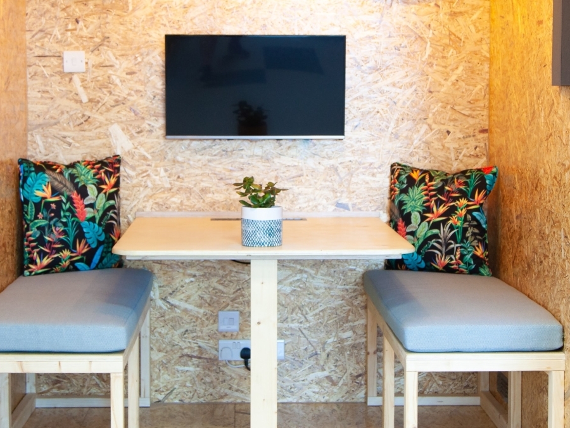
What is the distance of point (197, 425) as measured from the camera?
2766 millimetres

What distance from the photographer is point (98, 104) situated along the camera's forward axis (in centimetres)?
288

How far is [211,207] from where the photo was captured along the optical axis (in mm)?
2950

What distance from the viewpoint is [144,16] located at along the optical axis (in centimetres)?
286

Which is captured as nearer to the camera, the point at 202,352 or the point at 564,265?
the point at 564,265

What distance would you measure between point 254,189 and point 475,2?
4.54 feet

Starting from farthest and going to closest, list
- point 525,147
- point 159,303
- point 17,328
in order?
point 159,303 → point 525,147 → point 17,328

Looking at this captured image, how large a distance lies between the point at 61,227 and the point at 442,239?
1.46m

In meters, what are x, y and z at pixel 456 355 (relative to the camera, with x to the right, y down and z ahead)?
(0.51, 0.42, 2.13)

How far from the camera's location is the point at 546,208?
230 cm

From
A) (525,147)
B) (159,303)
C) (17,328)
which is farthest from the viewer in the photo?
(159,303)

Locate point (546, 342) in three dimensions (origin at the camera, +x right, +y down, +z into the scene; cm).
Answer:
(79, 39, 215)

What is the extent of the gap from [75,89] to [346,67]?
1118mm

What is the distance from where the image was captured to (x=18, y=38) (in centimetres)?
274

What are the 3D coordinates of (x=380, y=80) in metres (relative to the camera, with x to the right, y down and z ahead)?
(0.40, -0.55, 2.94)

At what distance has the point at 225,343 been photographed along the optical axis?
298 centimetres

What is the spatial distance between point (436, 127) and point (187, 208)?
1.10 metres

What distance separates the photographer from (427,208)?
2.75 meters

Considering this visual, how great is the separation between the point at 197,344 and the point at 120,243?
95 cm

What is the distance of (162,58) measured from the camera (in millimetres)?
2877

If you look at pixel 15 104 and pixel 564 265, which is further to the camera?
pixel 15 104

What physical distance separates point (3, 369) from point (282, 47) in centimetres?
161

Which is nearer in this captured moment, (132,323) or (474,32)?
(132,323)
